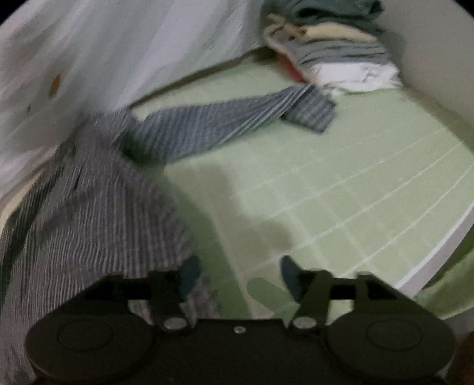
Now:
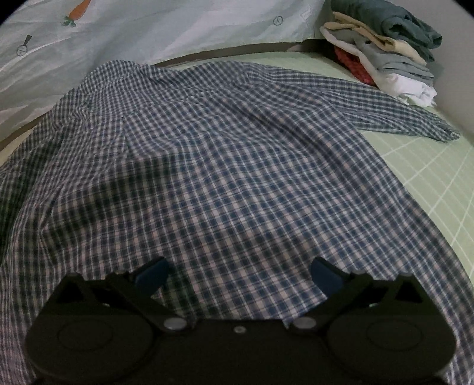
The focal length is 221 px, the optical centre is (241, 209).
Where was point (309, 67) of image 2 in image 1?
[238, 86]
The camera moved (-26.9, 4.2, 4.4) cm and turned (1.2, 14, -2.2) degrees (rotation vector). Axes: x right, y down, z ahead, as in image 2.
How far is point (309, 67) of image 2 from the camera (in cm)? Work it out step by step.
Match in image 1: (238, 86)
Lens distortion: too large to triangulate
Estimated depth ≈ 42.1 cm
